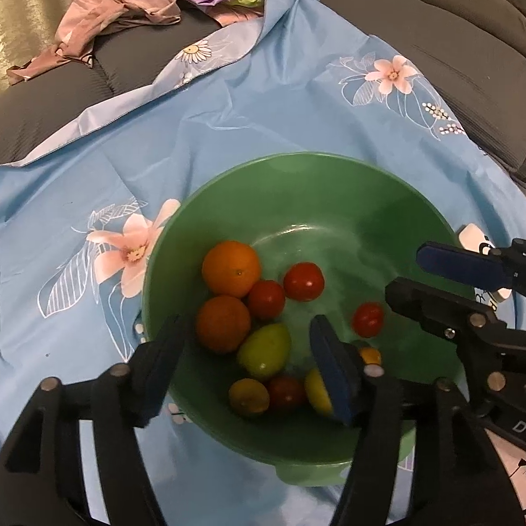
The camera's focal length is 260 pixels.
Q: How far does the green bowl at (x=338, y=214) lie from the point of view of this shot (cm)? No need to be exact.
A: 21 cm.
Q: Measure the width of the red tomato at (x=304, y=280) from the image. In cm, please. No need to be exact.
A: 3 cm.
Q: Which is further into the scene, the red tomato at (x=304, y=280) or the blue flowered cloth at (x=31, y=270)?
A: The blue flowered cloth.
